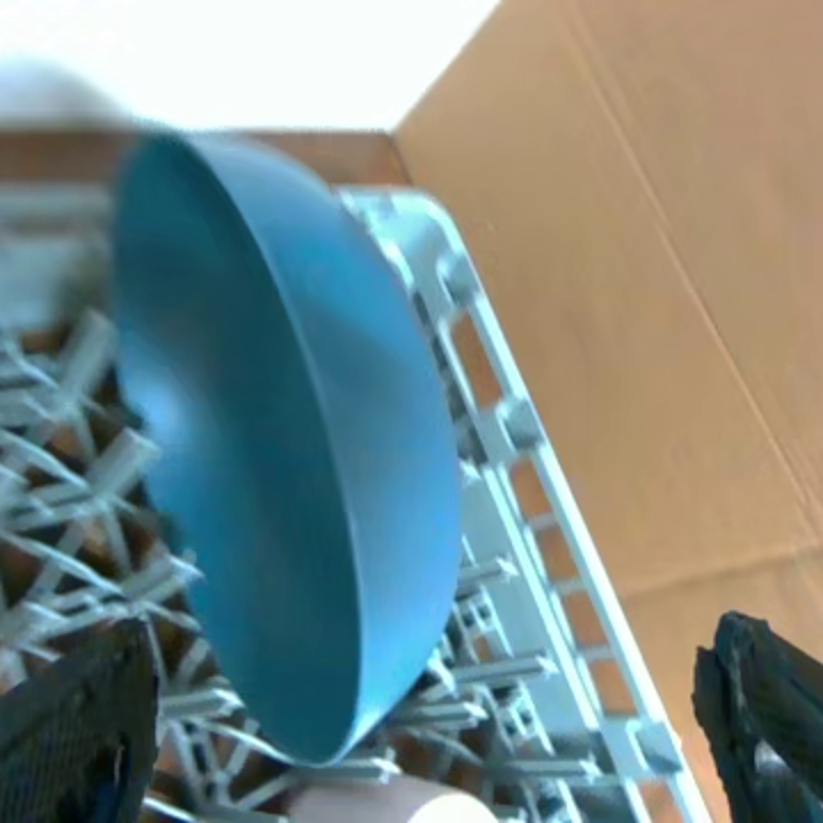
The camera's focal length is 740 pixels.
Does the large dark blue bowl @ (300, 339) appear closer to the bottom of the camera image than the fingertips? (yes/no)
No
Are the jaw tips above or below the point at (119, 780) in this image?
Above
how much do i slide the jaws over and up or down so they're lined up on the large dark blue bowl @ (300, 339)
2.6 cm to the left, 1.8 cm up
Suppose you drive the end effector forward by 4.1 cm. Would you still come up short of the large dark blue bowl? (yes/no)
Yes
